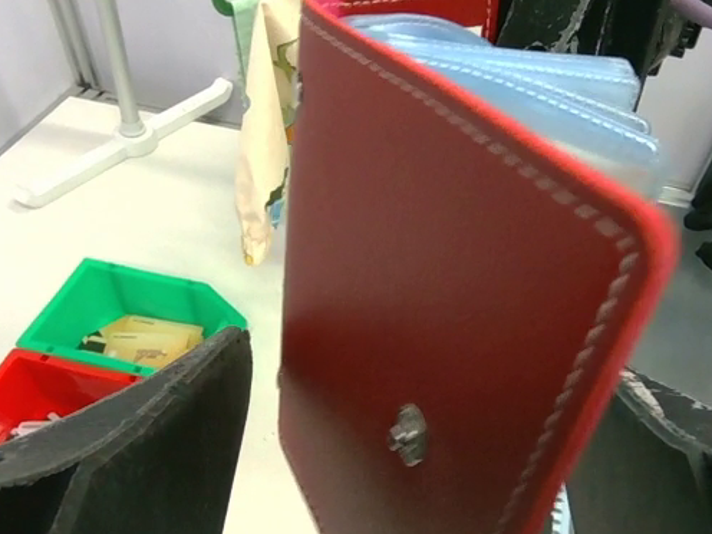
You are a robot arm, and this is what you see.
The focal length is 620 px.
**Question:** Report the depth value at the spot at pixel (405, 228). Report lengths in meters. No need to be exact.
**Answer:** Around 0.10 m.

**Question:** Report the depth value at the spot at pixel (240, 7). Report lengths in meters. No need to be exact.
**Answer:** Around 0.55 m.

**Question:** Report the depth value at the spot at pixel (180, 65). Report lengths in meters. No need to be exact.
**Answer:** Around 1.03 m.

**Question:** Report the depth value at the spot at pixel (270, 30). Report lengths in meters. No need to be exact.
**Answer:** Around 0.52 m.

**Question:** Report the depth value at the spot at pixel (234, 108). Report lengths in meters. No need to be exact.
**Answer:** Around 1.04 m.

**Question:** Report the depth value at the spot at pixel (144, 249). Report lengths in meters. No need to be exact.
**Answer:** Around 0.80 m.

